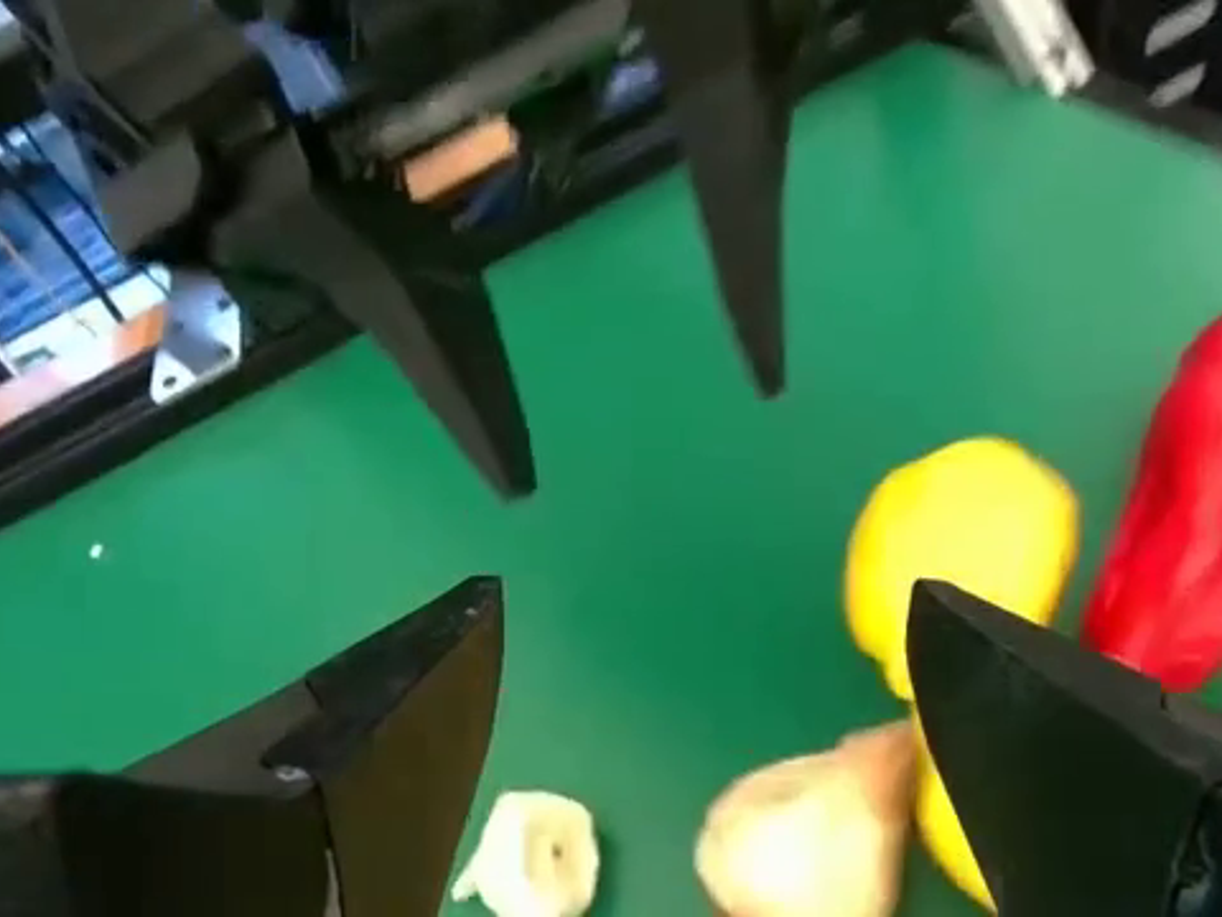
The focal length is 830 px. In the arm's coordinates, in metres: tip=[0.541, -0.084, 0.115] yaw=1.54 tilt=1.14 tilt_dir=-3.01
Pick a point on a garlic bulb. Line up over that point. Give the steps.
Garlic bulb: at (798, 854)
Where the gripper would land: (828, 825)
Offset right in the picture ~ -0.007 m
Offset up in the picture ~ -0.005 m
Picture right, in the arm's axes = (cos(yaw), sin(yaw)) = (cos(1.54), sin(1.54)) = (0.031, 1.000)
Picture up, in the arm's axes = (-sin(yaw), cos(yaw)) = (-1.000, 0.031)
Move = offset right * picture right + offset up * picture up = -0.007 * (0.031, 1.000) + (-0.005) * (-1.000, 0.031) = (0.005, -0.007) m
Goal = tip + move = (0.541, -0.084) + (0.005, -0.007) = (0.546, -0.091) m
Length of the move = sqrt(0.005**2 + (-0.007)**2) = 0.009 m
Lined up before moving (within 0.02 m)? 0.009 < 0.02, so yes
